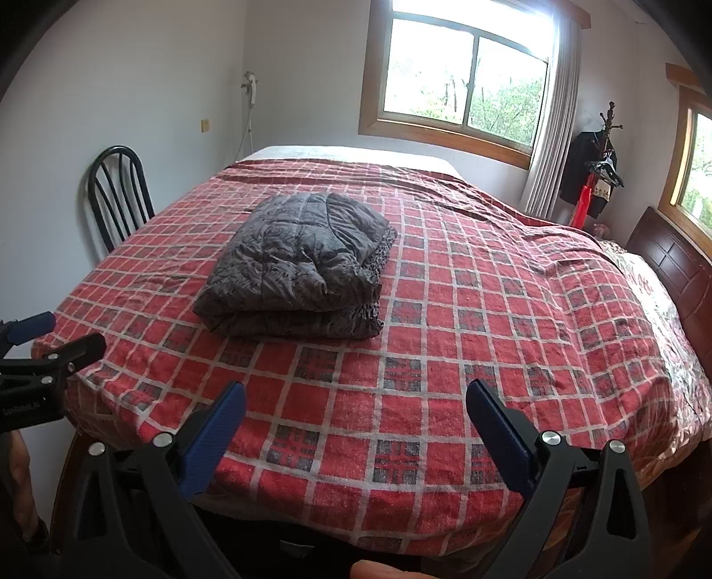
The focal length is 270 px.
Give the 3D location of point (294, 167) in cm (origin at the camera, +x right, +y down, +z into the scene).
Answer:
(-22.6, -50.3, 91.5)

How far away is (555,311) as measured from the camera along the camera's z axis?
0.399m

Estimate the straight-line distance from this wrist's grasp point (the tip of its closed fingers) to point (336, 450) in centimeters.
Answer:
13.7

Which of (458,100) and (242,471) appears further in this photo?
(458,100)

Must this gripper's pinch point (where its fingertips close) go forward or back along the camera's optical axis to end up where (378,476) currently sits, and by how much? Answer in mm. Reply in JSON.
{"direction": "forward", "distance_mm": 77}

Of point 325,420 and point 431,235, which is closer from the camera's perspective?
point 325,420

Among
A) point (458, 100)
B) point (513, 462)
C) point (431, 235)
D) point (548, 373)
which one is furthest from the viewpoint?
point (458, 100)

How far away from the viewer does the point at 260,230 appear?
325mm

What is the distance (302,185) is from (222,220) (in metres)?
0.289

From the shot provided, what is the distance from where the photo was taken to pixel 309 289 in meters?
0.268

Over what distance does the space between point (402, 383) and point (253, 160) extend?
1101 millimetres

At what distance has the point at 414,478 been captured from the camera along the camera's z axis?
0.671 feet

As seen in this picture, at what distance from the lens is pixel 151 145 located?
2.993ft

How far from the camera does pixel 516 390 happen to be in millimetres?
275

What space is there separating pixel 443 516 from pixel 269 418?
19.3cm

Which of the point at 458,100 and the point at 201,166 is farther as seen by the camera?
the point at 458,100

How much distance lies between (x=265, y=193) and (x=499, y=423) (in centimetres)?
76.7

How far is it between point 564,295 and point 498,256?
0.176 metres

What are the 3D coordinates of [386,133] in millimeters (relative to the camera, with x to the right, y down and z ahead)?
(259, -1357, 1887)

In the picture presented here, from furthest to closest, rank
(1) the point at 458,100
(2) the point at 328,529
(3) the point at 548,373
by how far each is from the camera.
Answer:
(1) the point at 458,100, (3) the point at 548,373, (2) the point at 328,529

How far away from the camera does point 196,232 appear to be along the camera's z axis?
0.519 metres

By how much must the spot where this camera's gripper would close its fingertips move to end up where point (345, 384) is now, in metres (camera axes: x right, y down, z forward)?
(-0.011, 0.052, 0.148)

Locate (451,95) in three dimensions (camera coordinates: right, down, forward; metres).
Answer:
(0.814, -1.728, 1.698)

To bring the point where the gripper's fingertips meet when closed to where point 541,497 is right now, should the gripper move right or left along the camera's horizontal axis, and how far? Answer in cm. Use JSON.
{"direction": "right", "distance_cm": 5.0}

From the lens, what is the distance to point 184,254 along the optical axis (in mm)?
451

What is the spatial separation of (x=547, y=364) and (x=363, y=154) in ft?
3.865

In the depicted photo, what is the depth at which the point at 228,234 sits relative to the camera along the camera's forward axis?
20.02 inches
